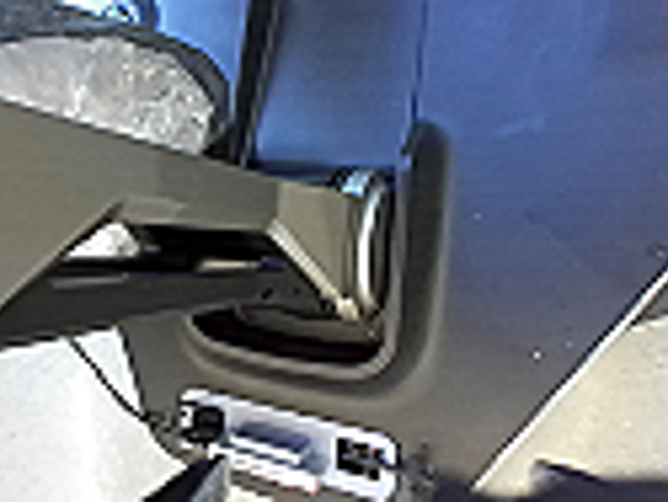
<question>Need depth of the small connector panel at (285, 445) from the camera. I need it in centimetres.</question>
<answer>It's roughly 44 centimetres from the lens.</answer>
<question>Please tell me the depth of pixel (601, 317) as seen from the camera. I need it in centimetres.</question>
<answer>Roughly 34 centimetres from the viewpoint.</answer>
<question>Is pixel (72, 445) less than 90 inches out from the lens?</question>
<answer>yep</answer>
